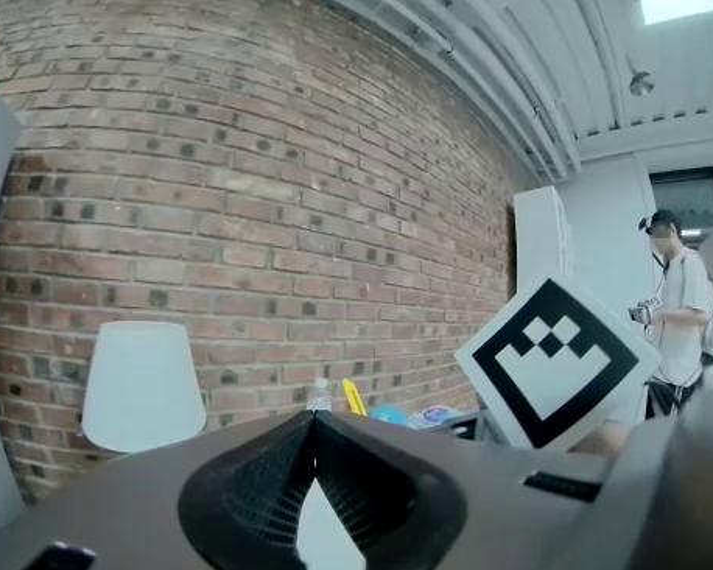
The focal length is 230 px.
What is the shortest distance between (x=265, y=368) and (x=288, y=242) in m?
0.323

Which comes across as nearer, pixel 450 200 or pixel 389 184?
pixel 389 184

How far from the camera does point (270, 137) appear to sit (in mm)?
544

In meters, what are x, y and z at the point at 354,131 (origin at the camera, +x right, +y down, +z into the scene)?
(0.007, -0.501, 0.710)

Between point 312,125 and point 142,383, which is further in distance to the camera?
point 312,125

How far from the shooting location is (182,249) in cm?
42.3

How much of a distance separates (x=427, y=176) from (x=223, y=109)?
2.498ft

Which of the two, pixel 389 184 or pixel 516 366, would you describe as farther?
pixel 389 184

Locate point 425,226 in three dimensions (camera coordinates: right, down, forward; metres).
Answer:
(0.266, -0.221, 0.899)

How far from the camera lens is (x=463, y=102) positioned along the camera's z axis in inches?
48.17

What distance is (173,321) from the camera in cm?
40.7

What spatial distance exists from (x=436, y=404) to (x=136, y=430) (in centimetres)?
103.9

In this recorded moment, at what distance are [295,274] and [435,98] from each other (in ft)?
3.810

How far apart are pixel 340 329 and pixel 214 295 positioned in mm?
350

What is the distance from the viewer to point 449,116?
3.573 ft

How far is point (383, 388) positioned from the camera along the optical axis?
76.4 centimetres

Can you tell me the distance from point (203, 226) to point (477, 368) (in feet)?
1.806

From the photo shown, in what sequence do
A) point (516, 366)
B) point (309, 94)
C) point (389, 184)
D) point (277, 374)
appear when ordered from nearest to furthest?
point (516, 366) < point (277, 374) < point (309, 94) < point (389, 184)

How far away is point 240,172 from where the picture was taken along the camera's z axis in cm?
49.9

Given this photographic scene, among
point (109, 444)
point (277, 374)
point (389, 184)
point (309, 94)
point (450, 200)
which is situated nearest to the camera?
point (109, 444)

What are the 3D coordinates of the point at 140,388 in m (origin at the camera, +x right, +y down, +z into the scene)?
(-0.291, 0.144, 0.224)

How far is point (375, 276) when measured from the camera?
742mm

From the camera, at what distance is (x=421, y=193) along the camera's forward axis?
0.890 metres
